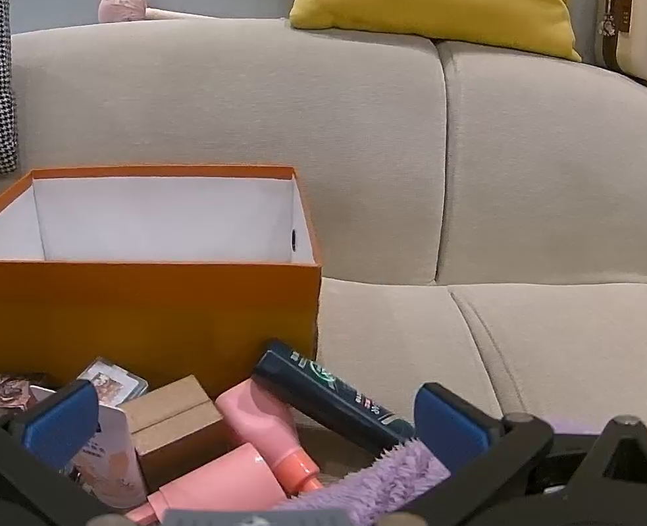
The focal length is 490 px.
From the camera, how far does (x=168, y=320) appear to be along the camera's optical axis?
321mm

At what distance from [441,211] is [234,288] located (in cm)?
34.5

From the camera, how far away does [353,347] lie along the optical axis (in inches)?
17.58

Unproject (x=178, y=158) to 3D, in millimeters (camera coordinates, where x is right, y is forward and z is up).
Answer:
(-164, 542, 120)

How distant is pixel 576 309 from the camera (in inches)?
20.84

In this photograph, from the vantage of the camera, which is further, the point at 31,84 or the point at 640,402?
the point at 31,84

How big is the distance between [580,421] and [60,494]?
0.418m

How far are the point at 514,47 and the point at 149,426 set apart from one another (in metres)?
0.632

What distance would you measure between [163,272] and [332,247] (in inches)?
12.22

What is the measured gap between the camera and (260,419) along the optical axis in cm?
30.8

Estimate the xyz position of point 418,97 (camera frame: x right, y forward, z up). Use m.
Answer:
(0.117, 0.565, 0.197)

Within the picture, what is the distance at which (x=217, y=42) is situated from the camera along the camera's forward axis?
0.542 m

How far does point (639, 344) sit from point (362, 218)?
1.168 ft

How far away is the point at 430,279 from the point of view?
23.97 inches

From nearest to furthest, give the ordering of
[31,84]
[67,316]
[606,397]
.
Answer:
[67,316], [606,397], [31,84]

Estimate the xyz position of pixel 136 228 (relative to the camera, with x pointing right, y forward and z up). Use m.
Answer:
(-0.199, 0.504, 0.038)

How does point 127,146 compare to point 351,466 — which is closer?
point 351,466

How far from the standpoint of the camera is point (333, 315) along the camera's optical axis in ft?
1.602

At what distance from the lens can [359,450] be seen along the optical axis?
330mm

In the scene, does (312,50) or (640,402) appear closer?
(640,402)

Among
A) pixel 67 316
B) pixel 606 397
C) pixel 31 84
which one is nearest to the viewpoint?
pixel 67 316

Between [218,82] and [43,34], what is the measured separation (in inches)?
10.21

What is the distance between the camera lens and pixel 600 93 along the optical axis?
58.9cm
